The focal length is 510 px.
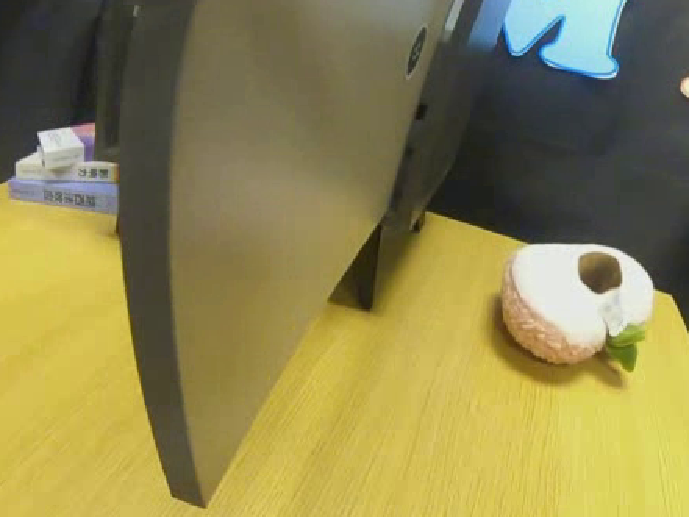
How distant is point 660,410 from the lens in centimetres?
39.3

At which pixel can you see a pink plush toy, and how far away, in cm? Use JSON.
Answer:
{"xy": [572, 305], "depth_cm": 41.3}

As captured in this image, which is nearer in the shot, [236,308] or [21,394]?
[236,308]

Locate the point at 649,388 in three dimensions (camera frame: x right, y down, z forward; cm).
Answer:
(31.0, 14.2, 42.4)

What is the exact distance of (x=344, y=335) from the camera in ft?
1.442

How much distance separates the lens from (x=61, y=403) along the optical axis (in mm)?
307

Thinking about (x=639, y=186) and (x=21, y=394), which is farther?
(x=639, y=186)

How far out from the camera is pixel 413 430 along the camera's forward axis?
340mm

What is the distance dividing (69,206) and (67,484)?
1.573ft

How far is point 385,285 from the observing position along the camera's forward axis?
0.532 metres

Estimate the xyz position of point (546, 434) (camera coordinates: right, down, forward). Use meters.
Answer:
(0.159, 0.157, 0.349)

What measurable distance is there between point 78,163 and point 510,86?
666 mm

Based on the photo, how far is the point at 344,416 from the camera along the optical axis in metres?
0.347

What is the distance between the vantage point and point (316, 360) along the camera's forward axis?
0.401 meters

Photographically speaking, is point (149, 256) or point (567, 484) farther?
point (567, 484)

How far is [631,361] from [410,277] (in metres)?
0.261

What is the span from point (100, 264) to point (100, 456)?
270 millimetres

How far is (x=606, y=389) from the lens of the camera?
41.5 centimetres
